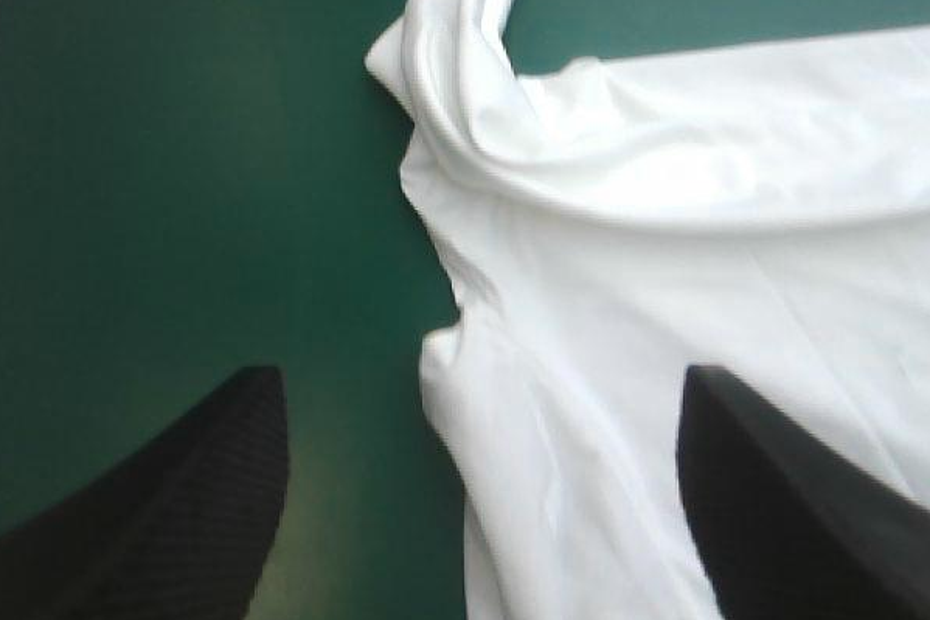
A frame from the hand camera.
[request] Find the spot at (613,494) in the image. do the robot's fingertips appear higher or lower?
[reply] In the image, the robot's fingertips appear higher than the spot at (613,494).
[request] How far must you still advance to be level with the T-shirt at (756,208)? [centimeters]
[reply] About 26 cm.
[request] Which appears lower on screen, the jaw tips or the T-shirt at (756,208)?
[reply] The jaw tips are lower in the frame.
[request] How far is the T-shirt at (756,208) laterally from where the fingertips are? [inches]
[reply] Best guess: 6 in right.
